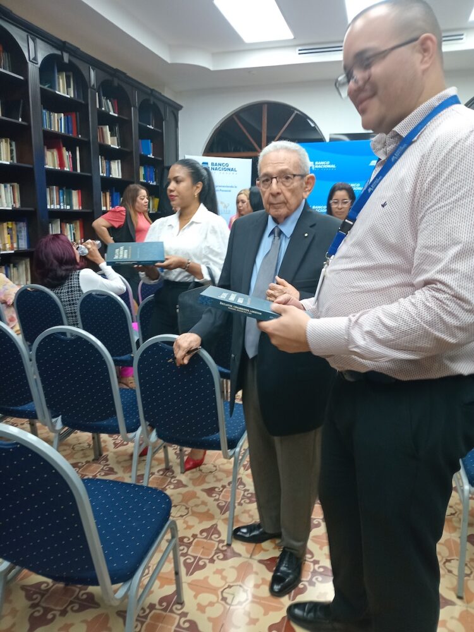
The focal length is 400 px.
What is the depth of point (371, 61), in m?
0.766
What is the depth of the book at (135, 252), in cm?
184.7
